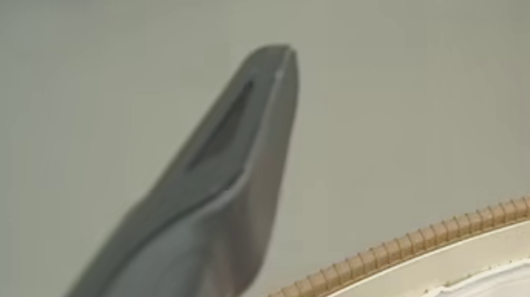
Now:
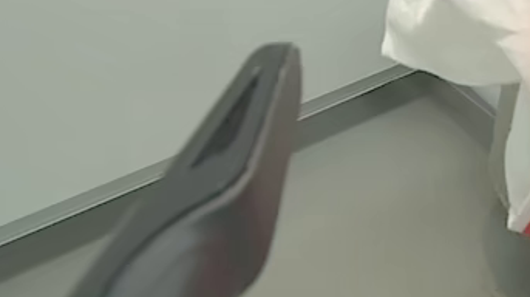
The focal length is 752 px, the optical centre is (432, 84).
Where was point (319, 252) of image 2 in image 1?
out of view
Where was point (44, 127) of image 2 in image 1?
out of view
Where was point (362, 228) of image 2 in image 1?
out of view
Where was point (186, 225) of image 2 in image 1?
on the gripper
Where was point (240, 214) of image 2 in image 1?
on the gripper
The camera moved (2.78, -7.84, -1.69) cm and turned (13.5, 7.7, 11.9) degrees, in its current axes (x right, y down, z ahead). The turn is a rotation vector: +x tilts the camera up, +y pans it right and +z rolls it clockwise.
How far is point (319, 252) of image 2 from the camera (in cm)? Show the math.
In image 1: out of view, so can't triangulate
Depth ≈ 77.3 cm
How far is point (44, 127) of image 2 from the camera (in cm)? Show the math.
In image 1: out of view, so can't triangulate
Depth ≈ 66.2 cm
